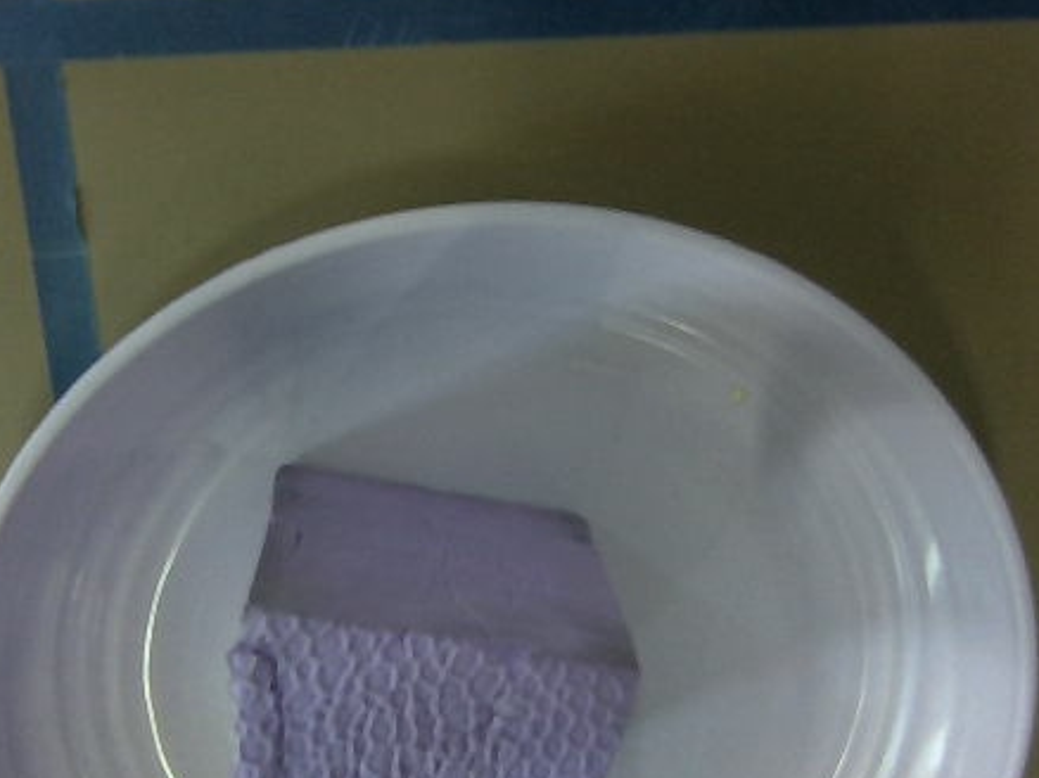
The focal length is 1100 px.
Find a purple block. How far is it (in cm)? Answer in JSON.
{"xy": [430, 750], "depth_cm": 15.4}
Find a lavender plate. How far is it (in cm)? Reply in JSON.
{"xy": [845, 518], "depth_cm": 20.6}
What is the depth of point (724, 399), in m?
0.20
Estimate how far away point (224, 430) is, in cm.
19.5
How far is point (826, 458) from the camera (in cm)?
20.1
